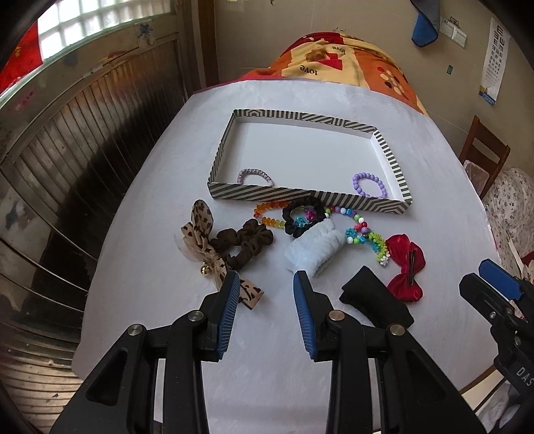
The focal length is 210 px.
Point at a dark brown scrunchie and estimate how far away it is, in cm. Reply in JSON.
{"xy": [254, 235], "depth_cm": 25.8}
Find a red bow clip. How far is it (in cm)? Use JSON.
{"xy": [405, 252], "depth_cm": 25.3}
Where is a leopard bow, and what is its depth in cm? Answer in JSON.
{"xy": [195, 232], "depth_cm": 24.1}
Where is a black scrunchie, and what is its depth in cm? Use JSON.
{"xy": [292, 229], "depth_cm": 26.4}
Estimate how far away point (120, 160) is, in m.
0.383
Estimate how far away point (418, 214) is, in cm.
31.0
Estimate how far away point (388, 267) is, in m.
0.256
